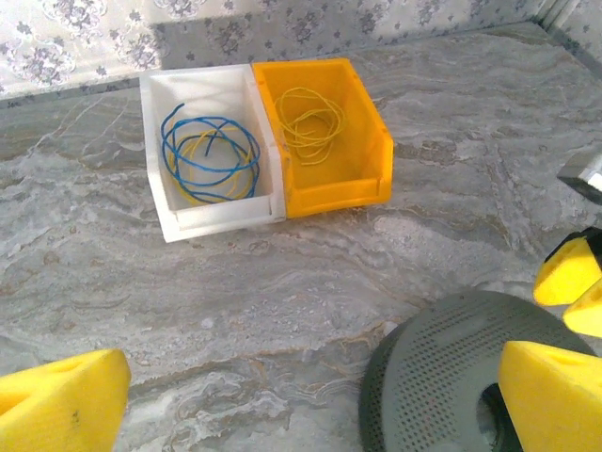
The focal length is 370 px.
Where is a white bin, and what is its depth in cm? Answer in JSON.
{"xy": [224, 91], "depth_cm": 43.2}
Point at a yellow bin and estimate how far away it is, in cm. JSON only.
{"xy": [341, 173], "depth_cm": 45.4}
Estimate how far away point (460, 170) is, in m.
0.488
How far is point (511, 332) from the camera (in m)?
0.308
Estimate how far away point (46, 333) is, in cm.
32.3
